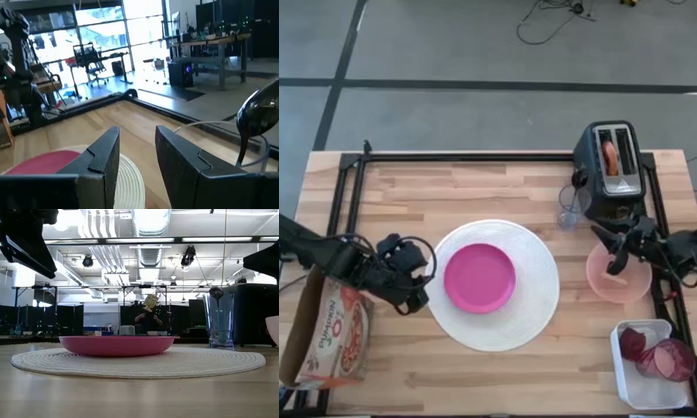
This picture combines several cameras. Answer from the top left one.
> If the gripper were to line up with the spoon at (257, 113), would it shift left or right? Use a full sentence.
With the gripper as reference, the spoon at (257, 113) sits to the right.
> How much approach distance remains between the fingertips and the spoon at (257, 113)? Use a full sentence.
In the gripper's forward direction, the gap from the tips to the spoon at (257, 113) measures 7.6 cm.
